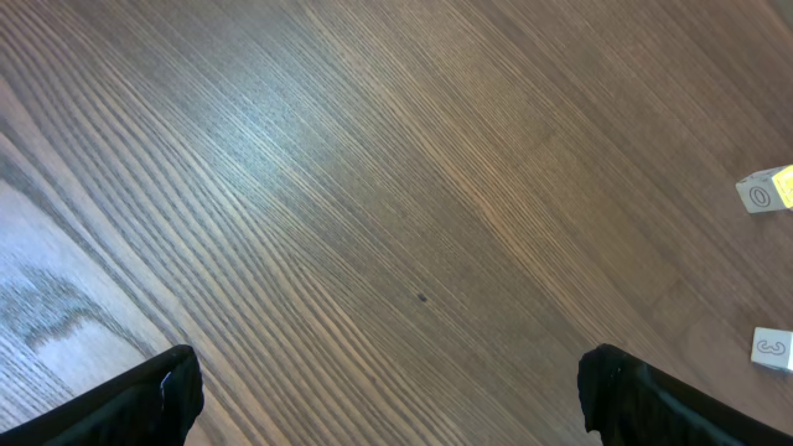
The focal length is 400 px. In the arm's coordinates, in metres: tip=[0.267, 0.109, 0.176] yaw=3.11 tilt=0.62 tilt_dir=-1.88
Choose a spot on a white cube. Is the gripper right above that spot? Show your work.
White cube: pixel (772, 342)
Spot straight below the gripper: (341, 308)
Gap right in the image ≈ 0.357 m
Gap up in the image ≈ -0.028 m
Image right, in the arm's axes = (cos(yaw), sin(yaw)) = (cos(3.11), sin(3.11)) = (-1.000, 0.032)
Image up, in the arm's axes = (-sin(yaw), cos(yaw)) = (-0.032, -1.000)
Move = gap right × image right + gap up × image up = 0.357 × (-1.000, 0.032) + (-0.028) × (-0.032, -1.000) = (-0.356, 0.039) m
Goal = tip + move = (0.267, 0.109) + (-0.356, 0.039) = (-0.089, 0.148) m
Length of the move = √((-0.356)² + 0.039²) = 0.358 m
Lined up (within 0.02 m)? 0.358 ≥ 0.02, so no
